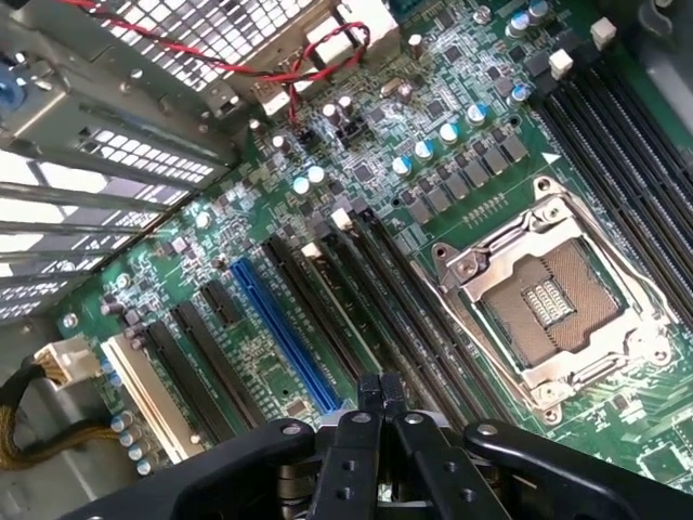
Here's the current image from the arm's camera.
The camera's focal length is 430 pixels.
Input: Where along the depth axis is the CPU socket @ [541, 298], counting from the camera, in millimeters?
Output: The CPU socket @ [541, 298] sits about 199 millimeters away.
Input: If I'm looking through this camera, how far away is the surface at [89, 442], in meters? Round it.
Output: About 0.23 meters.
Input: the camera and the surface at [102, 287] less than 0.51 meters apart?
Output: Yes.
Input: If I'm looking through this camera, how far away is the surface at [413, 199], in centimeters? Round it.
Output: About 21 centimeters from the camera.
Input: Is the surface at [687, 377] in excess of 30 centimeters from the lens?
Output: No.
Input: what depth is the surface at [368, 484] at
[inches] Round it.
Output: About 3 inches from the camera.
